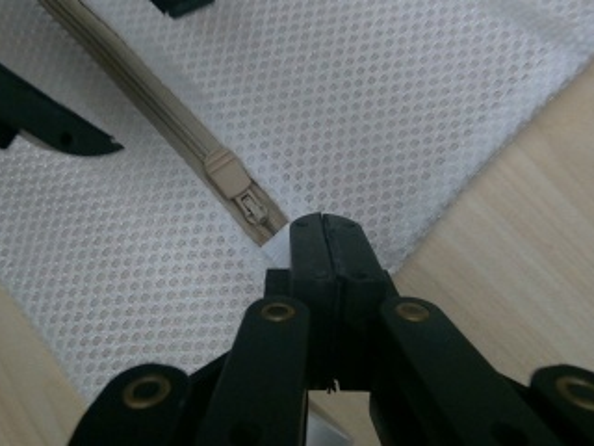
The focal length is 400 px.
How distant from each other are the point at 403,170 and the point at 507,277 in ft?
0.157

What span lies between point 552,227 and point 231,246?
0.105m

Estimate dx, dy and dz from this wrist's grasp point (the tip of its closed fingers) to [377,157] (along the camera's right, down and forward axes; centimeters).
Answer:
(2.1, -2.9, 2.5)

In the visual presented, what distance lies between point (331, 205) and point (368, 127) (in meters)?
0.030

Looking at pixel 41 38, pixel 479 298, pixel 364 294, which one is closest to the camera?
pixel 364 294

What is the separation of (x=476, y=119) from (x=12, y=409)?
0.594 feet

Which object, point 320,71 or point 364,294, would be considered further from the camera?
point 320,71

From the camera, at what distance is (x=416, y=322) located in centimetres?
6.5

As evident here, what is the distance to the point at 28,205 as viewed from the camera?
139mm

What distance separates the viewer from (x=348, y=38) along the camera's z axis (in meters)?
0.145

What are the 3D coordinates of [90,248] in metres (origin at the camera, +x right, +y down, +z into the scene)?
(-0.070, 0.009, 0.135)

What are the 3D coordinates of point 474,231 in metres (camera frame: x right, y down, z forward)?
(0.058, 0.003, 0.133)

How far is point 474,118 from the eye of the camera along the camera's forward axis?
0.455 ft

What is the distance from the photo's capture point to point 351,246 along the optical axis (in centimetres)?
8.2

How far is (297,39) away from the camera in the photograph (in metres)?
0.146

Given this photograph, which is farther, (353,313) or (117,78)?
(117,78)

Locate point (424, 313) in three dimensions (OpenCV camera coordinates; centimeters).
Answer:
(2.1, 1.5, 6.7)

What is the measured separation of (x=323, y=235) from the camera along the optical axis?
0.283 feet

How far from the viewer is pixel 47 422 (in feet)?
0.415

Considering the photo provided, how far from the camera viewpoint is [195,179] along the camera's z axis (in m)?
0.138

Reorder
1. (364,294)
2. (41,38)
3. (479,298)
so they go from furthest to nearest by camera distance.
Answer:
(41,38) > (479,298) > (364,294)

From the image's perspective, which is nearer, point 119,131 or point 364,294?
point 364,294

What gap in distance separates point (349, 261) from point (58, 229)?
0.111m

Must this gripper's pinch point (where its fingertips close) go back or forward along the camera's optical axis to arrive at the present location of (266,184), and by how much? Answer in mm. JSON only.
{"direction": "forward", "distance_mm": 25}

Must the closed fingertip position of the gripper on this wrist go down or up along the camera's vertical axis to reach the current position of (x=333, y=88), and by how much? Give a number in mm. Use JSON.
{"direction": "up", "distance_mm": 54}

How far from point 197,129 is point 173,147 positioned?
0.035 feet

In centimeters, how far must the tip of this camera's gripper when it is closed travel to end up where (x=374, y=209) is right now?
3.2
